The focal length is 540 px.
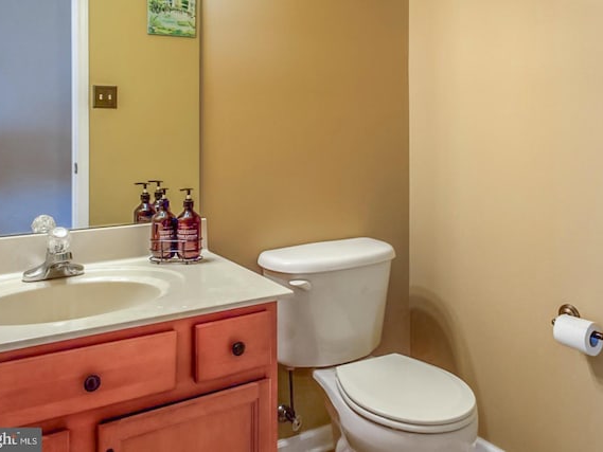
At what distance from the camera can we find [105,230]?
1.48 metres

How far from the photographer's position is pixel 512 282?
1.71m

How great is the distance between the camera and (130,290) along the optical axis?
4.33ft

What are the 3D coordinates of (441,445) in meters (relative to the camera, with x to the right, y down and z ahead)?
(0.35, 0.55, 1.34)

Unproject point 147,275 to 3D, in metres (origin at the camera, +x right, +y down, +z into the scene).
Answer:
(-0.39, 0.13, 1.36)

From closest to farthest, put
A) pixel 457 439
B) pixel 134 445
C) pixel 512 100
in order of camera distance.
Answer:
1. pixel 134 445
2. pixel 457 439
3. pixel 512 100

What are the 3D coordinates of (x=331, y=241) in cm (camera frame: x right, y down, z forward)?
(10, 6, 187)

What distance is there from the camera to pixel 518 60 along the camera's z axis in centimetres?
163

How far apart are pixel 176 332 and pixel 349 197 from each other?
39.9 inches

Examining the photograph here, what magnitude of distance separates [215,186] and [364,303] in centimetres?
60

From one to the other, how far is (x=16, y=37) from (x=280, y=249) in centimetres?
94

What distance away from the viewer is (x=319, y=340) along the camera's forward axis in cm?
169

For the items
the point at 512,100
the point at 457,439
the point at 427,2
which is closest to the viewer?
the point at 457,439

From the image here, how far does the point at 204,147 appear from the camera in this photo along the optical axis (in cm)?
163

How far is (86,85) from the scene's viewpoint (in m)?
1.45

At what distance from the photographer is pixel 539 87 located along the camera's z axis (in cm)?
158

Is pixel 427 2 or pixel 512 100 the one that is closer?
pixel 512 100

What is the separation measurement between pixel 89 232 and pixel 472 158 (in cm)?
123

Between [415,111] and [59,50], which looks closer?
[59,50]

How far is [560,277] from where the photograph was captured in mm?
1558

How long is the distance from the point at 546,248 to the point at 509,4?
30.0 inches

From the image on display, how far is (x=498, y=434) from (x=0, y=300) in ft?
5.10

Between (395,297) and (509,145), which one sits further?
(395,297)
